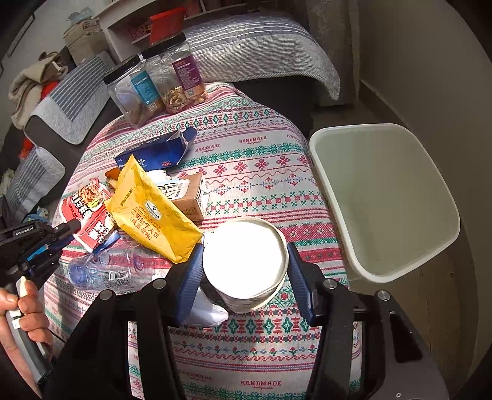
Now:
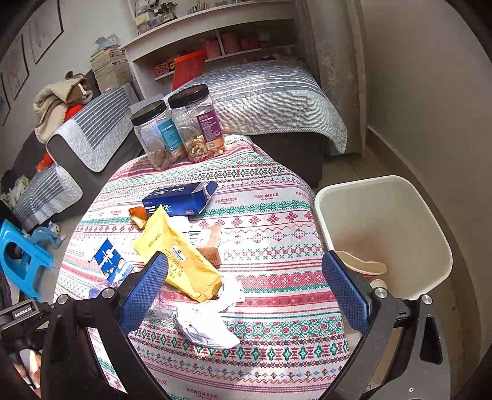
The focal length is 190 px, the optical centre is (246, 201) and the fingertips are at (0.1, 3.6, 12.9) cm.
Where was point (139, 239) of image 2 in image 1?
[112, 198]
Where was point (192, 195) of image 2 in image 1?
[168, 144]
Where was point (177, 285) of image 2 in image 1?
[155, 248]
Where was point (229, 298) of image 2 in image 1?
[213, 259]
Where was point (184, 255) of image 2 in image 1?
[160, 211]
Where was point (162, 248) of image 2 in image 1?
[135, 205]
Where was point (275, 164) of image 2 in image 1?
[262, 107]
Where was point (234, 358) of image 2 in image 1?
[227, 333]
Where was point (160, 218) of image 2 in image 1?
[131, 170]
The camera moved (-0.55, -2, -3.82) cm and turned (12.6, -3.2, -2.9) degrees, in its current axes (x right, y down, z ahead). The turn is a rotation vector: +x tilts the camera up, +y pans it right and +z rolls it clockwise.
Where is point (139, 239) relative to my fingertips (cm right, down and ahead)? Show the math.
Same point in image 1: (112, 198)
Lens distortion: too large to triangulate
Estimated depth ≈ 22.2 cm
Right of the camera ≈ -14.3 cm
Down from the camera ≈ 5.2 cm
From the fingertips = (right, down, depth) - fingertips = (-14.3, 5.2, 22.2) - (0.1, 3.6, 12.9) = (-14.4, 1.6, 9.3) cm
Between the fingers? no
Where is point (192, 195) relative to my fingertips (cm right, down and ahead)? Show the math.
Same point in image 1: (168, 144)
Lens distortion: too large to triangulate
Estimated depth ≈ 28.3 cm
Right of the camera ≈ -8.2 cm
Down from the camera ≈ -0.9 cm
From the fingertips = (right, down, depth) - fingertips = (-8.2, -0.9, 28.3) - (0.1, 3.6, 12.9) = (-8.3, -4.5, 15.4) cm
Between the fingers? no
